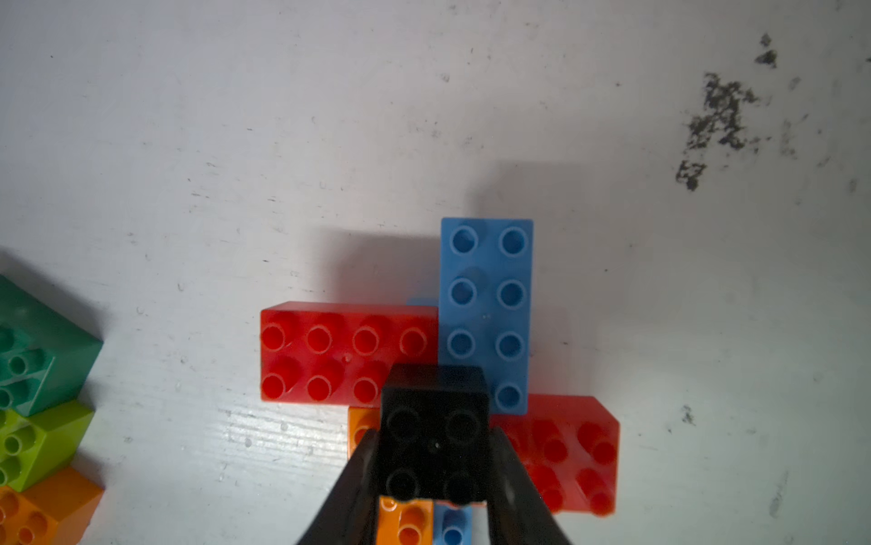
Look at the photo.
After mirroring the image horizontally, which of the two has the smaller x coordinate, the blue brick near <487, 307> or the red brick near <348, 351>?
=> The blue brick
If a reach ended at the blue brick near <487, 307> instead of the red brick near <348, 351>, which way must the arm go to fix it, left or right?
=> Left
